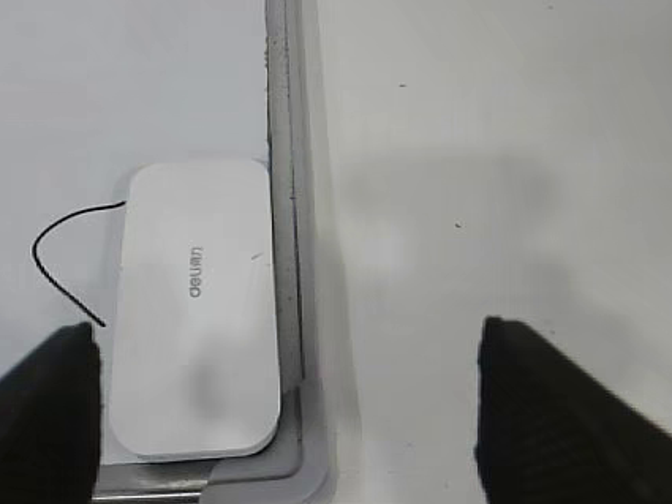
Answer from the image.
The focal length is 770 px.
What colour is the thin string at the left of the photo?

Black

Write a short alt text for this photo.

Whiteboard eraser on a framed whiteboard's corner

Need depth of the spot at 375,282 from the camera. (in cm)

35.0

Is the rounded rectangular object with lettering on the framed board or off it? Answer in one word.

On

